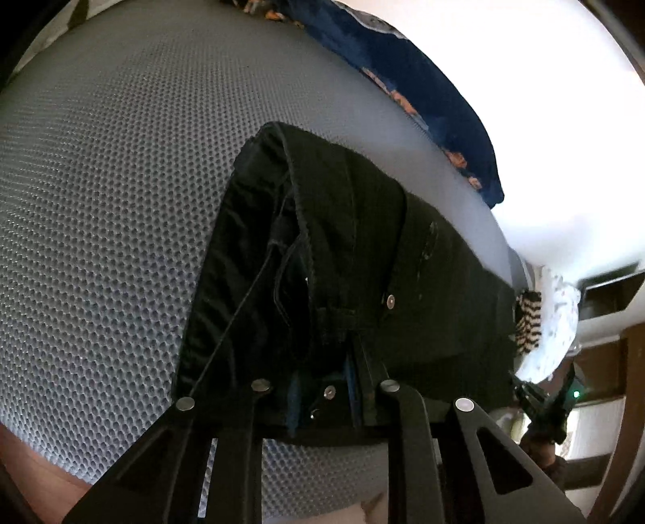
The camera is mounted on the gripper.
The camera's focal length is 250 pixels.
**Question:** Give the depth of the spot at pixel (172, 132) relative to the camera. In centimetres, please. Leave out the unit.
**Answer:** 14.2

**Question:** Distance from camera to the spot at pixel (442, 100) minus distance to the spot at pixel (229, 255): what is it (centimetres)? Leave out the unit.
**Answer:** 19.5

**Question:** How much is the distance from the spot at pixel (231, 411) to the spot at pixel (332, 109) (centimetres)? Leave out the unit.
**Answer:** 31.2

